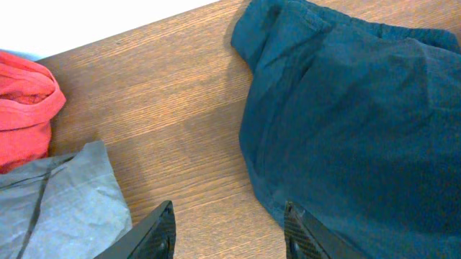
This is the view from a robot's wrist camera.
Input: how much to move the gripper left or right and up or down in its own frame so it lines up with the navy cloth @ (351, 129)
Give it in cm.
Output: 12.9 centimetres to the right, 3.6 centimetres down
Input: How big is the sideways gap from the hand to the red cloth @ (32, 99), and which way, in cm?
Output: 24.1 centimetres to the left
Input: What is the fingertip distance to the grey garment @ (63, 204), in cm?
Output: 22.0 centimetres
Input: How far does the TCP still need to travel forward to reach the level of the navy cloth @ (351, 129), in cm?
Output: 15.4 centimetres
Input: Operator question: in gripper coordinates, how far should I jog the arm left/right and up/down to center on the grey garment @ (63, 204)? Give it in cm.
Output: 16.8 centimetres to the left, 9.7 centimetres down
